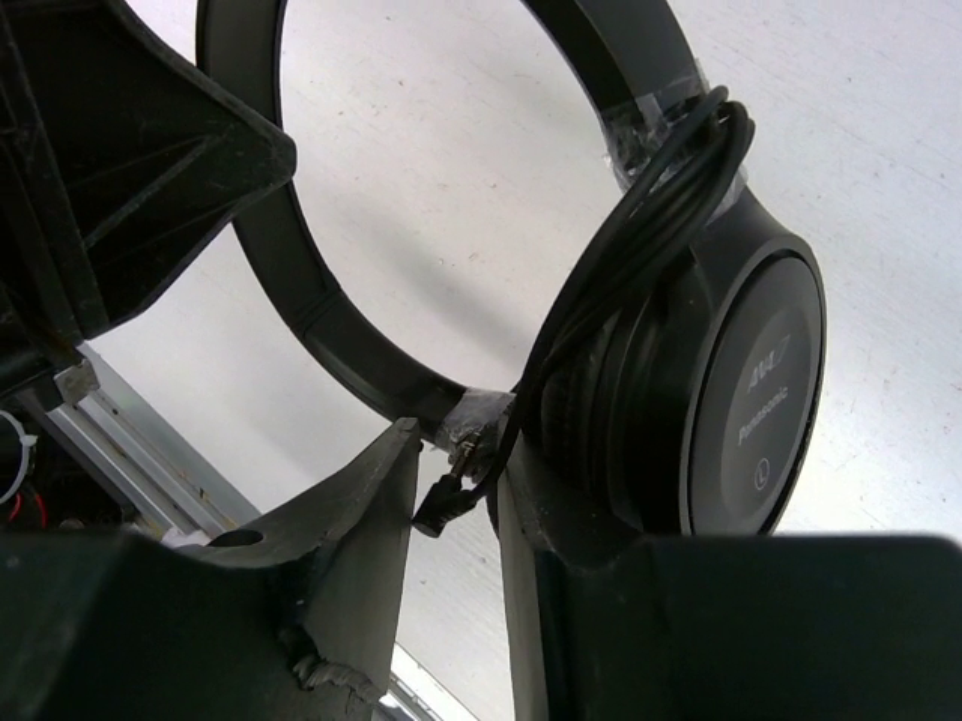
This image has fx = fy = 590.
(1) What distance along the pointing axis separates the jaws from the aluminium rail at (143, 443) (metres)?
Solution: 0.124 m
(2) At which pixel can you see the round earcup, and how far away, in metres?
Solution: (752, 389), 0.128 m
